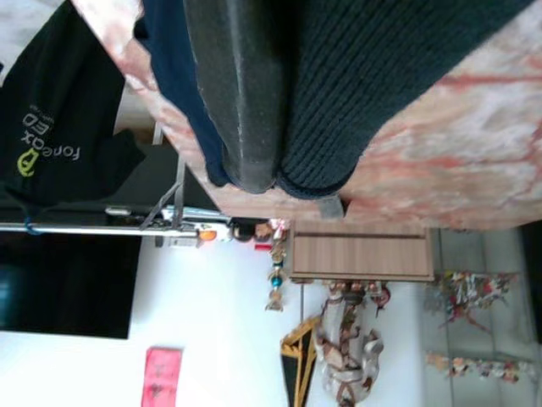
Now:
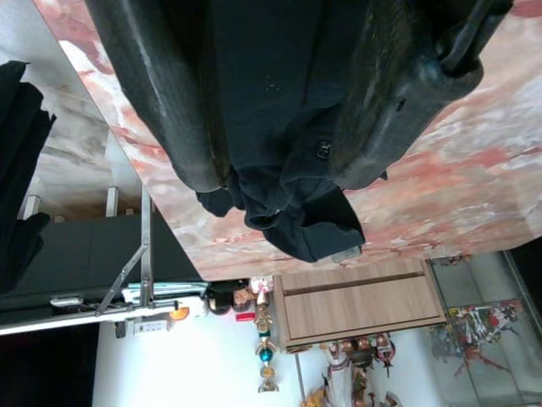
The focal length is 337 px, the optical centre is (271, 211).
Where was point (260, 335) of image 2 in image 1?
[274, 264]
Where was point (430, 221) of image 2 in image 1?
[410, 199]
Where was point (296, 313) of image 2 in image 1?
[303, 252]
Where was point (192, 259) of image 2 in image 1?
[214, 199]
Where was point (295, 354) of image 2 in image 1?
[301, 285]
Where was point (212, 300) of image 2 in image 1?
[236, 229]
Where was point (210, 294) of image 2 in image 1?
[235, 223]
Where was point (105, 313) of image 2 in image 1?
[146, 229]
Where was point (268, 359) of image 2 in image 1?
[277, 285]
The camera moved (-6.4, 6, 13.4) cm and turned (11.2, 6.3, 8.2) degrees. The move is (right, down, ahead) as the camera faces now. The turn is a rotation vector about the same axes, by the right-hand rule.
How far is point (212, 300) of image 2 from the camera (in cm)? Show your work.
In image 1: (236, 229)
Lens distortion: small
Corrected for the turn = (236, 229) rotated by (-11.2, -6.3, -8.2) degrees = (204, 305)
Shift in x = 204 - 212 = -8 px, too small to triangulate
Depth by eye ≈ 160.3 cm
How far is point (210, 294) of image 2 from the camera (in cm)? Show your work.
In image 1: (235, 223)
Lens distortion: small
Corrected for the turn = (235, 223) rotated by (-11.2, -6.3, -8.2) degrees = (202, 299)
Shift in x = 202 - 210 = -8 px, too small to triangulate
Depth by eye ≈ 156.9 cm
